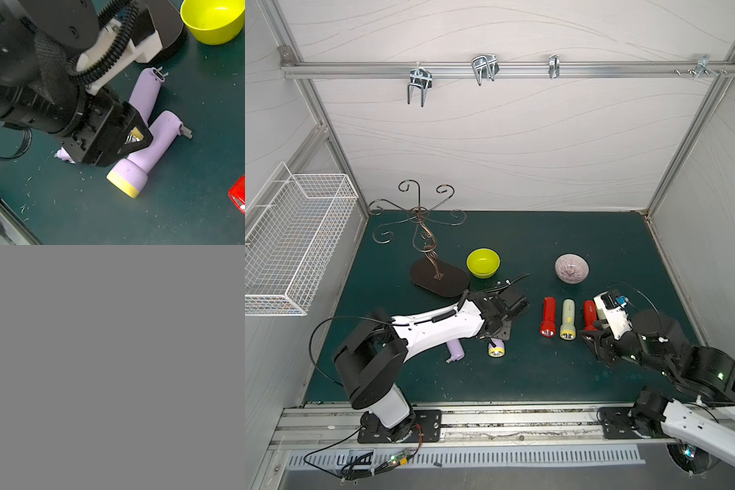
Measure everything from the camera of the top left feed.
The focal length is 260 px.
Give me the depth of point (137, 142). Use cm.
30 cm

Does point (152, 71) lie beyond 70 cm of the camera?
no

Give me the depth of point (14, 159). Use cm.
51 cm

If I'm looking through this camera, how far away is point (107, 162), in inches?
11 in

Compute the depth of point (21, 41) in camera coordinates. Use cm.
17 cm

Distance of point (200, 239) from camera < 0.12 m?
no

